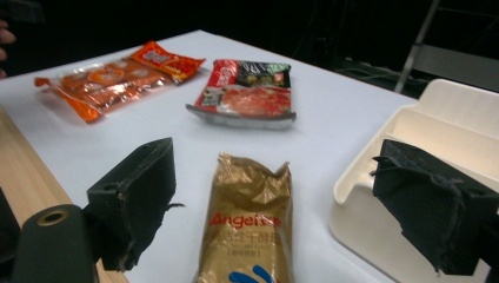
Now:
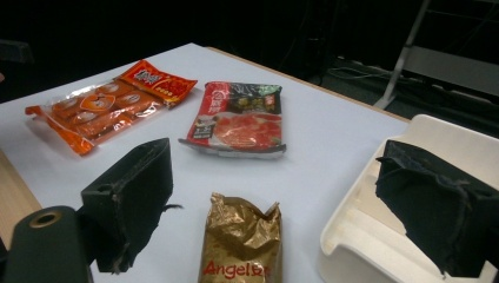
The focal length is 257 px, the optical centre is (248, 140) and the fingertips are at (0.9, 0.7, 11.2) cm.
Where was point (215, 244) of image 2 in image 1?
[222, 199]
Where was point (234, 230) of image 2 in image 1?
[242, 188]
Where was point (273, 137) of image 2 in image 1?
[283, 106]
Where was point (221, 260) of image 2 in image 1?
[228, 211]
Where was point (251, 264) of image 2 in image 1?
[259, 215]
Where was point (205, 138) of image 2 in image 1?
[213, 105]
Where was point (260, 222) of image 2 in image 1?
[269, 180]
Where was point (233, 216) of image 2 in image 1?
[241, 176]
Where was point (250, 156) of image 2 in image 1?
[258, 125]
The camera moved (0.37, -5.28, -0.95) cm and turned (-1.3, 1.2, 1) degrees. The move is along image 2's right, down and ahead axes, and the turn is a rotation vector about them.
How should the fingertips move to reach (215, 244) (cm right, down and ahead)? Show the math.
In image 1: (222, 199)
Lens distortion: small
With the camera's turn undone = (222, 199) rotated by (1.3, -1.2, -1) degrees = (218, 194)
Disparity in y = 194 − 244 = -50 px
Pixels from centre = 194 − 140 = 54 px
Depth = (focal length × move down − pixels from centre × move ahead) ÷ disparity = (257 × (-5.28) − 54 × (-0.95)) ÷ (-50) = (-1356.96 − (-51.3)) ÷ (-50) = -1305.66 ÷ (-50) = 26.1 cm
Right of the camera = (x − centre x) × depth ÷ focal length = (215 − 248) × 26.1 ÷ 257 = -3.4 cm
Down from the camera = (y − centre y) × depth ÷ focal length = (244 − 140) × 26.1 ÷ 257 = 10.6 cm
From the fingertips = (right, down, depth) − fingertips = (-3.4, 10.6, 26.1) − (0.9, 0.7, 11.2) = (-4.3, 9.9, 14.9) cm
Between the fingers? no
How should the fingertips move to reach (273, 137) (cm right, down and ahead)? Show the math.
In image 1: (283, 106)
Lens distortion: small
With the camera's turn undone = (283, 106) rotated by (1.3, -1.2, -1) degrees = (277, 100)
Disparity in y = 100 − 137 = -37 px
Pixels from centre = 100 − 140 = -40 px
Depth = (focal length × move down − pixels from centre × move ahead) ÷ disparity = (257 × (-5.28) − (-40) × (-0.95)) ÷ (-37) = (-1356.96 − 38) ÷ (-37) = -1394.96 ÷ (-37) = 37.7 cm
Right of the camera = (x − centre x) × depth ÷ focal length = (273 − 248) × 37.7 ÷ 257 = 3.7 cm
Down from the camera = (y − centre y) × depth ÷ focal length = (137 − 140) × 37.7 ÷ 257 = -0.4 cm
From the fingertips = (right, down, depth) − fingertips = (3.7, -0.4, 37.7) − (0.9, 0.7, 11.2) = (2.8, -1.1, 26.5) cm
Between the fingers? no
